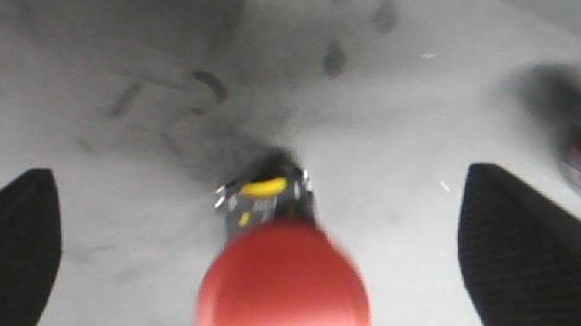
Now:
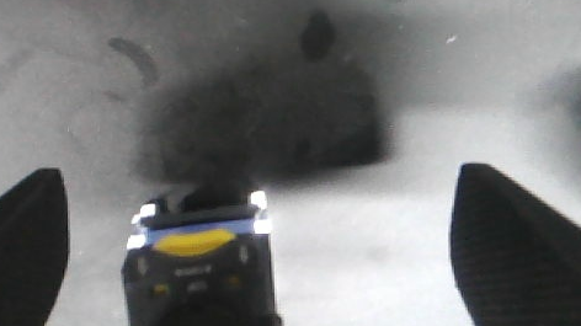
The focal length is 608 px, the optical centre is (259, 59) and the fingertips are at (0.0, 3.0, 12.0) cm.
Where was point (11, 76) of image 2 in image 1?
[129, 102]
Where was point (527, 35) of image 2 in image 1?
[482, 48]
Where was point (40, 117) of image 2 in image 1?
[148, 128]
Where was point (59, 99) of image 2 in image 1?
[161, 115]
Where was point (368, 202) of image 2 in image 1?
[383, 178]
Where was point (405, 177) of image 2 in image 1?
[408, 157]
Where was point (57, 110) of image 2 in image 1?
[159, 123]
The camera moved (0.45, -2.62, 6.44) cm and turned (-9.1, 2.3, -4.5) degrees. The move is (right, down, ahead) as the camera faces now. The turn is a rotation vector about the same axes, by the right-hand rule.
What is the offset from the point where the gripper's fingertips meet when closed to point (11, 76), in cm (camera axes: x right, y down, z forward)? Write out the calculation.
In image 1: (129, 102)
Lens distortion: small
Corrected for the turn = (129, 102) rotated by (9.1, -2.3, 4.5) degrees = (104, -6)
Parallax in x = 104 - 11 = 93 px
Pixels from centre = 104 - 259 = -155 px
Depth = (focal length * move right - pixels from centre * move ahead) / parallax = (608 * 0.45 - (-155) * 6.44) / 93 = (273.6 - (-998.2)) / 93 = 1271.8 / 93 = 13.7 cm
Right of the camera = (x - centre x) * depth / focal length = (11 - 259) * 13.7 / 608 = -5.6 cm
Down from the camera = (y - centre y) * depth / focal length = (76 - 59) * 13.7 / 608 = 0.4 cm
From the fingertips = (right, down, depth) - fingertips = (-5.6, 0.4, 13.7) - (0.0, 3.0, 12.0) = (-5.6, -2.6, 1.7) cm
Would closing now pinch that exact spot? no
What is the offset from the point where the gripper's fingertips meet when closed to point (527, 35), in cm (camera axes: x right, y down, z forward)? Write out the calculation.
In image 1: (482, 48)
Lens distortion: small
Corrected for the turn = (482, 48) rotated by (9.1, -2.3, 4.5) degrees = (461, -32)
Parallax in y = -32 - 35 = -67 px
Pixels from centre = -32 - 59 = -91 px
Depth = (focal length * move down - pixels from centre * move ahead) / parallax = (608 * (-2.62) - (-91) * 6.44) / (-67) = (-1592.96 - (-586.04)) / (-67) = -1006.92 / (-67) = 15.0 cm
Right of the camera = (x - centre x) * depth / focal length = (527 - 259) * 15.0 / 608 = 6.6 cm
Down from the camera = (y - centre y) * depth / focal length = (35 - 59) * 15.0 / 608 = -0.6 cm
From the fingertips = (right, down, depth) - fingertips = (6.6, -0.6, 15.0) - (0.0, 3.0, 12.0) = (6.6, -3.6, 3.0) cm
Would closing now pinch that exact spot? no
